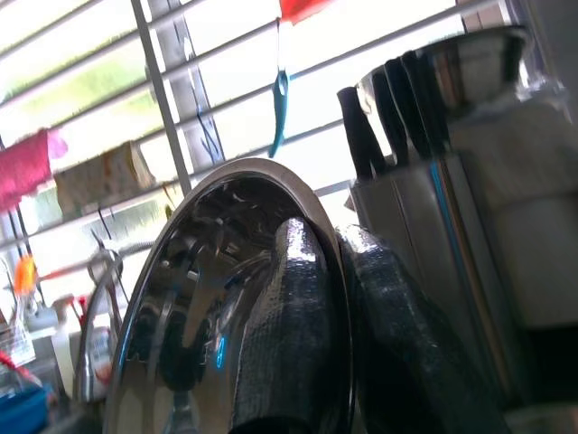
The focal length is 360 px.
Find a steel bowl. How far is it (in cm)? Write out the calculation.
Location: (474, 65)
Endpoints: (467, 33), (497, 96)
Size in pixels = √((497 − 467)² + (96 − 33)²) = 70 px
True size ≈ 7.6 cm
Depth = focal length × true size / size in pixels = 360 × 7.6 / 70 = 39.1 cm
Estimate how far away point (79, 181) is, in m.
0.796
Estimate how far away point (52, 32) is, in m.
0.841
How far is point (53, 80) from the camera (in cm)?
84.7
